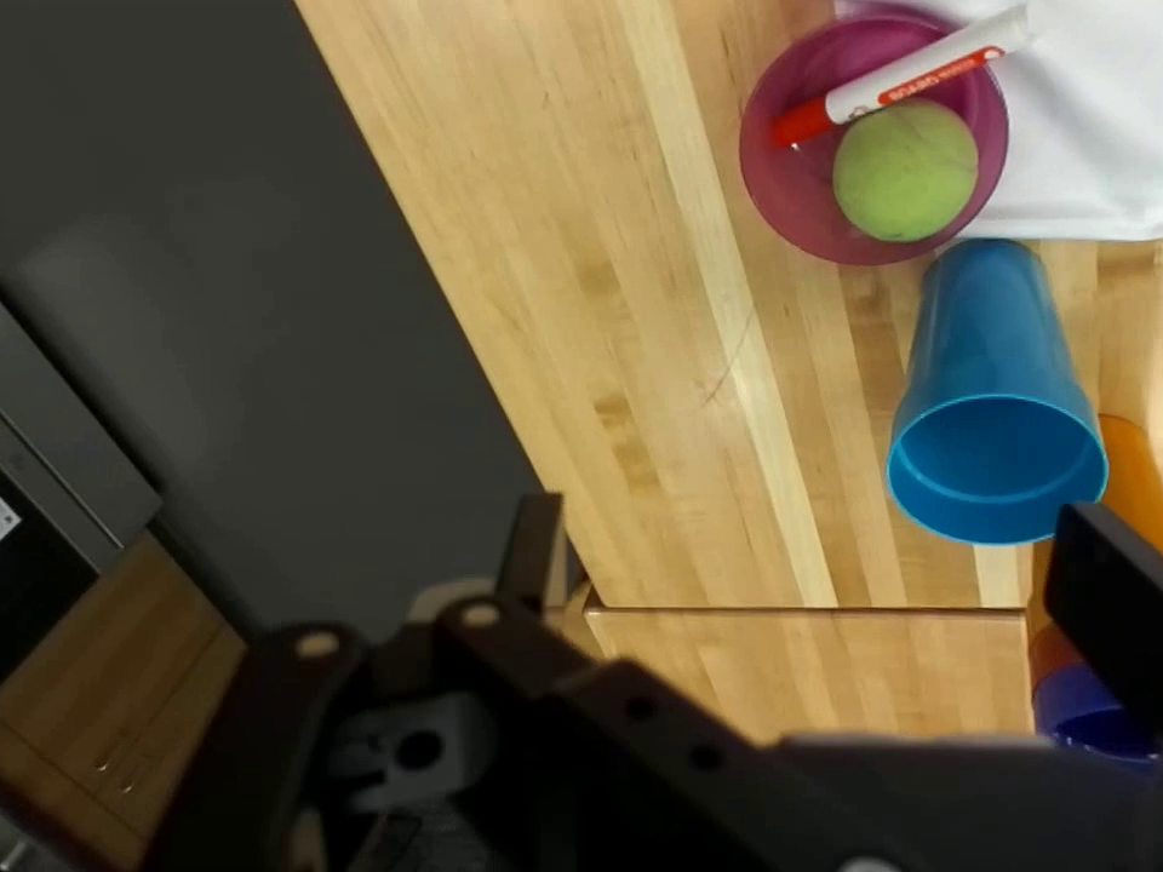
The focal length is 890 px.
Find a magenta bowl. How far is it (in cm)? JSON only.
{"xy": [781, 182], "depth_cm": 44.5}
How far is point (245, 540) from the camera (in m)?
2.481
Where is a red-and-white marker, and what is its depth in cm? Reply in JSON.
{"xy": [916, 72], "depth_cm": 36.6}
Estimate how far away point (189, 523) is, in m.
2.494
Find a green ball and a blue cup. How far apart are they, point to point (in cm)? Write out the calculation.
Green ball: pixel (905, 168), depth ≈ 39.0 cm
Blue cup: pixel (996, 350), depth ≈ 38.6 cm
Difference across the image ≈ 8.9 cm
Depth difference = 39.0 − 38.6 = 0.4 cm
Straight-line distance = √(difference across the image² + depth difference²) = √(8.9² + 0.4²) = 8.9 cm
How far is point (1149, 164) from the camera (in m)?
0.422
